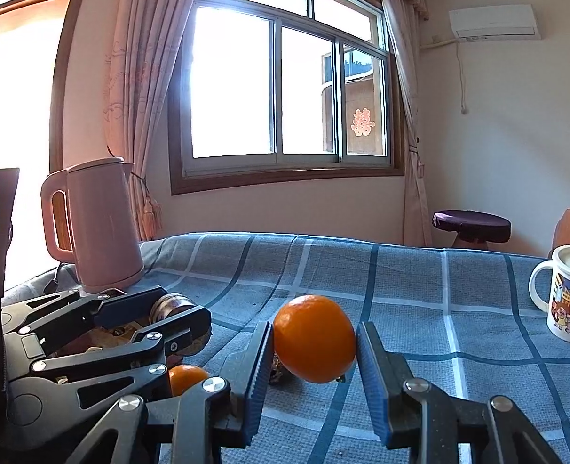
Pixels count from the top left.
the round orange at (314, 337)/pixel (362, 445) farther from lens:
Pixel (362, 445).
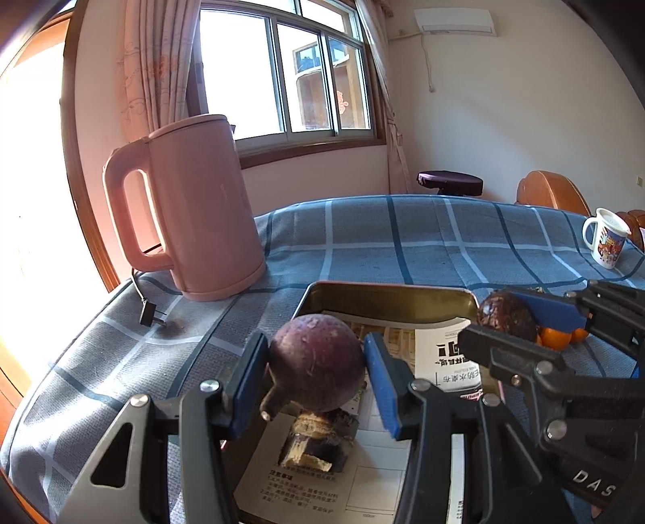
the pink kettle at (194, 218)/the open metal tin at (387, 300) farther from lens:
The pink kettle.
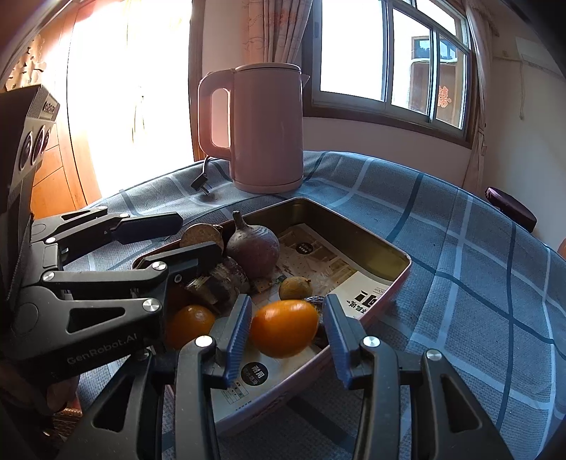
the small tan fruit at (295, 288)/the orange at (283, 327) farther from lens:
The small tan fruit.
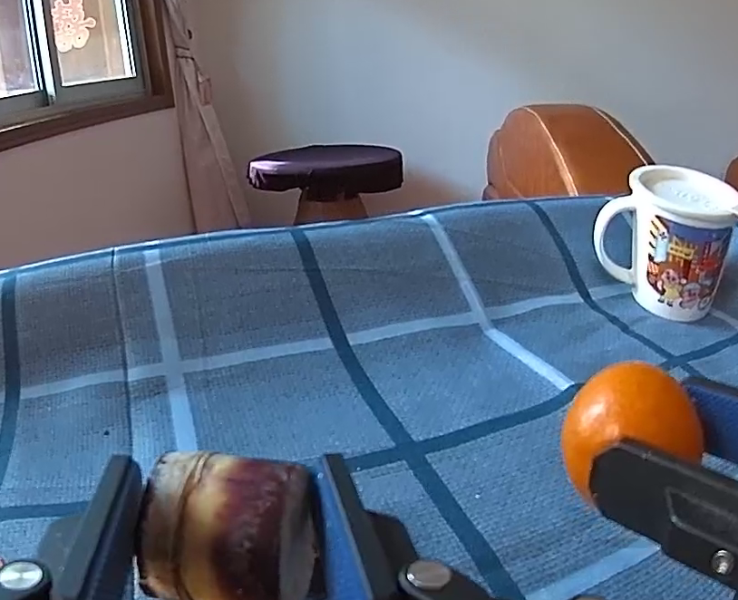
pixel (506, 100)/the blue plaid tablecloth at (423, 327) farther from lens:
Pixel (506, 100).
